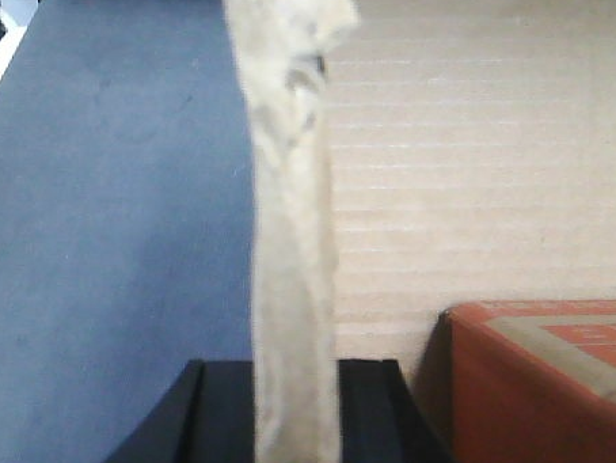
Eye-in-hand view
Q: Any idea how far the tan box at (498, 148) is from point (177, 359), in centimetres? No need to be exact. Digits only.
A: 34
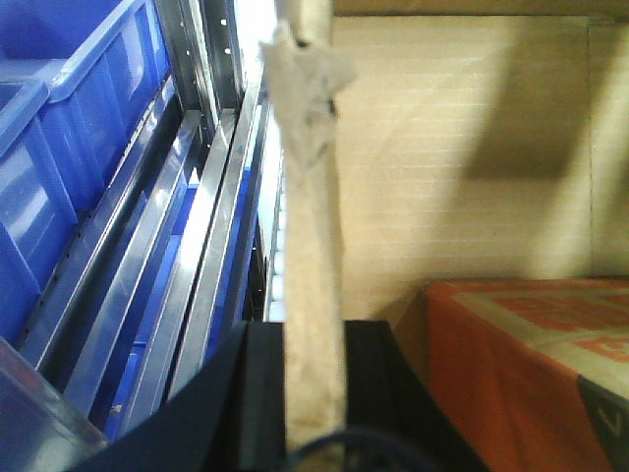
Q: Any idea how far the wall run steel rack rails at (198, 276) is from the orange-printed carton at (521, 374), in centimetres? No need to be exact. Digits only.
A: 38
